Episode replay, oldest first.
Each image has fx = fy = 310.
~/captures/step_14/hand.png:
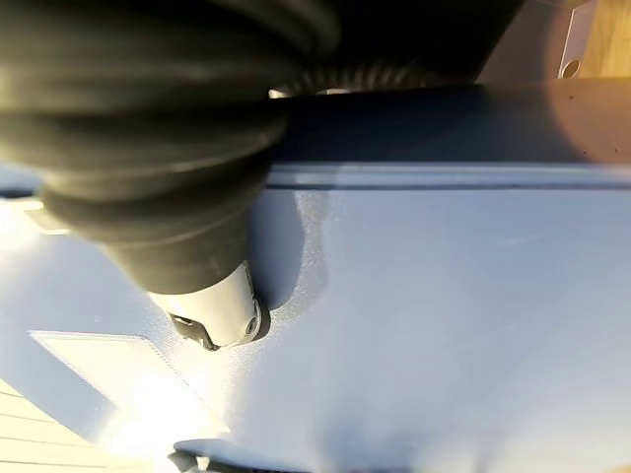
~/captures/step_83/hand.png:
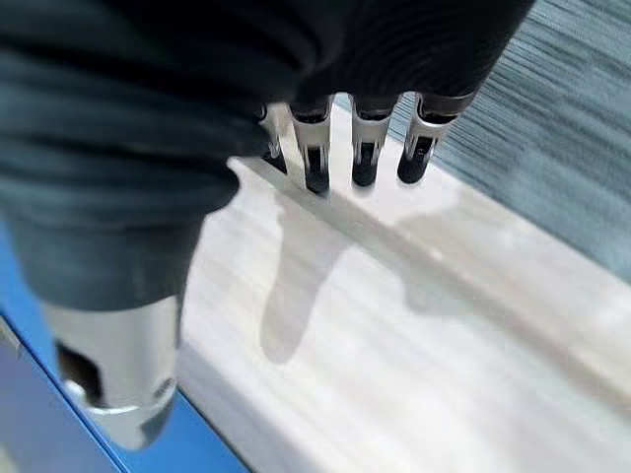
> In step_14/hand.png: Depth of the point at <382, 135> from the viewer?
83mm
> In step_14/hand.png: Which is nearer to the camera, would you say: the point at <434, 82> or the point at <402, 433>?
the point at <434, 82>
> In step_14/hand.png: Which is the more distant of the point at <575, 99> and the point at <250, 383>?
the point at <250, 383>
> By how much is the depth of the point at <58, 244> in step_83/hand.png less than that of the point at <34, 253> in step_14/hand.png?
68mm
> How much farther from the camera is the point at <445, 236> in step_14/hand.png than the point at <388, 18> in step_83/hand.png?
30mm
